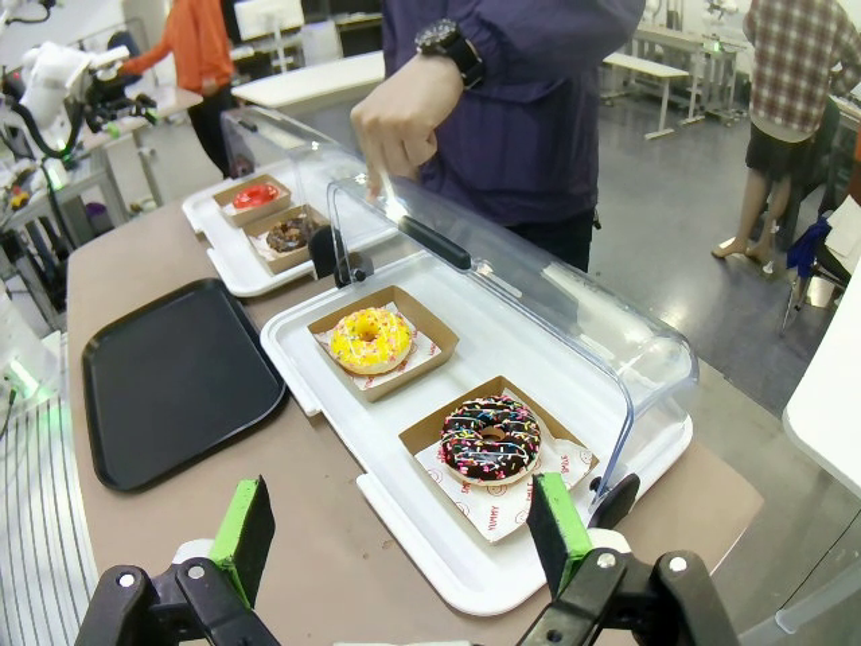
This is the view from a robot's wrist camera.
Verify: width of the yellow donut at x=371, y=339 > 60 millimeters?
Yes.

